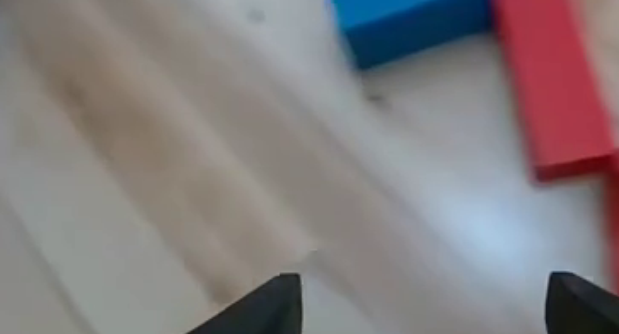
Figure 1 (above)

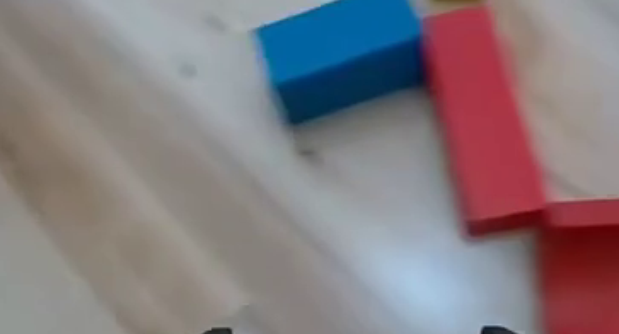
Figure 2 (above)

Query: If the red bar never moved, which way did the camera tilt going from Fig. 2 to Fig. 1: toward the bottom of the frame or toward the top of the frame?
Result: toward the bottom of the frame
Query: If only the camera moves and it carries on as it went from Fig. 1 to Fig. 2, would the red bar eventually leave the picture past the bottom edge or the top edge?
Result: the bottom edge
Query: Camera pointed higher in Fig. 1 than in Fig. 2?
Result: no
